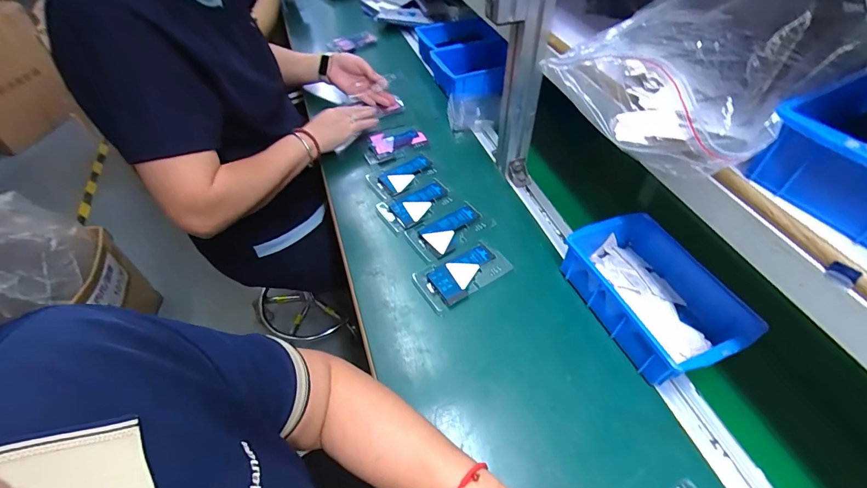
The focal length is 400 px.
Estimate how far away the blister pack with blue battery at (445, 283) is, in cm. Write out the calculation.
Edge pixels: (424, 299), (500, 252)
Real size: about 12.3 cm
Size in pixels = sqrt((500 - 424)^2 + (299 - 252)^2) = 89 px
Depth = focal length * real size / size in pixels = 400 * 12.3 / 89 = 55.3 cm
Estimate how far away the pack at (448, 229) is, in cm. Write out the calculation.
Edge pixels: (414, 247), (480, 215)
Real size: about 11.2 cm
Size in pixels = sqrt((480 - 414)^2 + (247 - 215)^2) = 73 px
Depth = focal length * real size / size in pixels = 400 * 11.2 / 73 = 61.4 cm
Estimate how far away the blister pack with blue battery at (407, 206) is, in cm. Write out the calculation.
Edge pixels: (383, 217), (447, 191)
Real size: about 11.3 cm
Size in pixels = sqrt((447 - 383)^2 + (217 - 191)^2) = 69 px
Depth = focal length * real size / size in pixels = 400 * 11.3 / 69 = 65.5 cm
